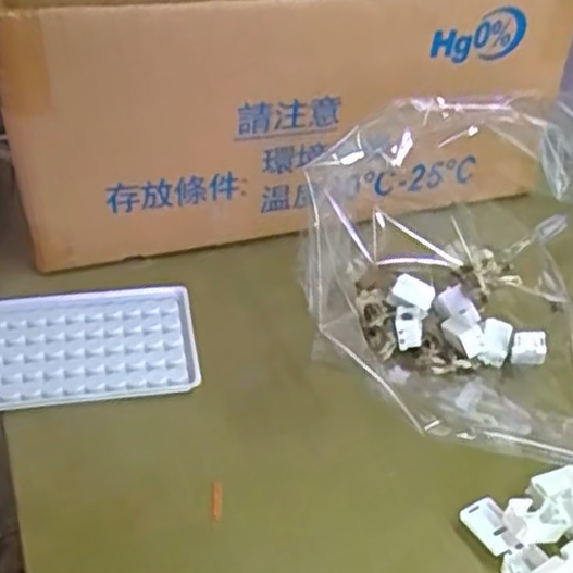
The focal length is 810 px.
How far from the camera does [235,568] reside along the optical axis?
1.224 feet

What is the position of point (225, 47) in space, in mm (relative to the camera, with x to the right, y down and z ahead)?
(-35, -136, 468)

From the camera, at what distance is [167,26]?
1.475 feet

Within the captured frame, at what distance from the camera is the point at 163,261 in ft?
1.829

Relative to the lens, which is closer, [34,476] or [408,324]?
[34,476]

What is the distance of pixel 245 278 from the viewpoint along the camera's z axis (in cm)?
55.3

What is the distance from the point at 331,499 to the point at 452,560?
0.066 meters

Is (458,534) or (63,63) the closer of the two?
(458,534)

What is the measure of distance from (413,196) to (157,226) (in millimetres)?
189

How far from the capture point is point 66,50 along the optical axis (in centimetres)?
44.6

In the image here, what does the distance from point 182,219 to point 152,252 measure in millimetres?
32

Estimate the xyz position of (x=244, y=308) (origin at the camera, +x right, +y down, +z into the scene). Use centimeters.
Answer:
(-2.8, 1.4, 52.9)

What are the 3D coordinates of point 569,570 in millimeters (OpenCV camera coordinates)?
(126, 126, 358)

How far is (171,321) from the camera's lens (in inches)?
19.89

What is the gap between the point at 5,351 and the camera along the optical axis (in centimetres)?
47.6

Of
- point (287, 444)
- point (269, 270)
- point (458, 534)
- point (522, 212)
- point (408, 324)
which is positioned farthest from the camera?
point (522, 212)

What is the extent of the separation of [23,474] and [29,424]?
0.036 metres

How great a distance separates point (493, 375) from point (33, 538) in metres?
0.277

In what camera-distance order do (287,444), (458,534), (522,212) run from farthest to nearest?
(522,212), (287,444), (458,534)

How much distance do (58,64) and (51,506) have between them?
23.7 cm

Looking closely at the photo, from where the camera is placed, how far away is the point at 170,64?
0.467 metres

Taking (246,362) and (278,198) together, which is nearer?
(246,362)

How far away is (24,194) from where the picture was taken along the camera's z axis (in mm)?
499
